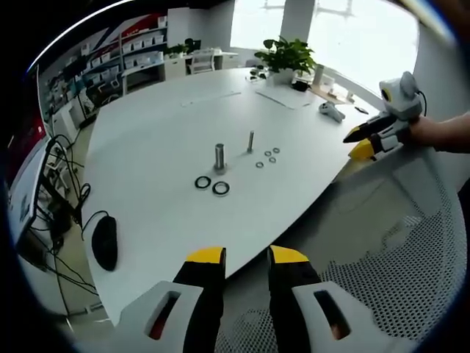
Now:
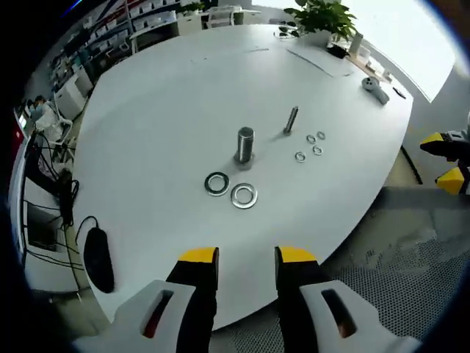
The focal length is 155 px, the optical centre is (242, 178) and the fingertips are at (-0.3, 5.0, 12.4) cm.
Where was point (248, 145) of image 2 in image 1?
[221, 153]
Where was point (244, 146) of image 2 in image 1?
[219, 155]
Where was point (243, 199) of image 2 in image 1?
[220, 191]
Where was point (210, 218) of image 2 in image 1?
[197, 203]
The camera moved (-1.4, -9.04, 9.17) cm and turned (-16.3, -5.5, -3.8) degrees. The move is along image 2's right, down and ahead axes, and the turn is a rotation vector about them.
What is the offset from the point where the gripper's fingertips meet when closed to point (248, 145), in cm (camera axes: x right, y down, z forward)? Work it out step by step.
Match in image 1: (221, 153)
Lens distortion: small
With the camera's turn undone = (221, 153) rotated by (16.3, 5.5, 3.8) degrees = (238, 104)
Disparity in y = 104 - 145 = -41 px
Pixels from centre = 104 - 178 = -74 px
Depth = (focal length * move down - pixels from centre * move ahead) / disparity = (155 * (-9.04) - (-74) * 9.17) / (-41) = (-1401.2 - (-678.58)) / (-41) = -722.62 / (-41) = 17.6 cm
Right of the camera = (x - centre x) * depth / focal length = (248 - 242) * 17.6 / 155 = 0.7 cm
Down from the camera = (y - centre y) * depth / focal length = (145 - 178) * 17.6 / 155 = -3.7 cm
From the fingertips = (right, down, depth) - fingertips = (0.7, -3.7, 17.6) - (-0.3, 5.0, 12.4) = (1.0, -8.7, 5.2) cm
Is that point where the fingertips would close? no
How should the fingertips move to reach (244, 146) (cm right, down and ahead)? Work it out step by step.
Match in image 1: (219, 155)
Lens distortion: small
With the camera's turn undone = (219, 155) rotated by (16.3, 5.5, 3.8) degrees = (236, 106)
Disparity in y = 106 - 146 = -40 px
Pixels from centre = 106 - 178 = -72 px
Depth = (focal length * move down - pixels from centre * move ahead) / disparity = (155 * (-9.04) - (-72) * 9.17) / (-40) = (-1401.2 - (-660.24)) / (-40) = -740.96 / (-40) = 18.5 cm
Right of the camera = (x - centre x) * depth / focal length = (244 - 242) * 18.5 / 155 = 0.2 cm
Down from the camera = (y - centre y) * depth / focal length = (146 - 178) * 18.5 / 155 = -3.8 cm
From the fingertips = (right, down, depth) - fingertips = (0.2, -3.8, 18.5) - (-0.3, 5.0, 12.4) = (0.5, -8.8, 6.1) cm
Is that point where the fingertips would close? no
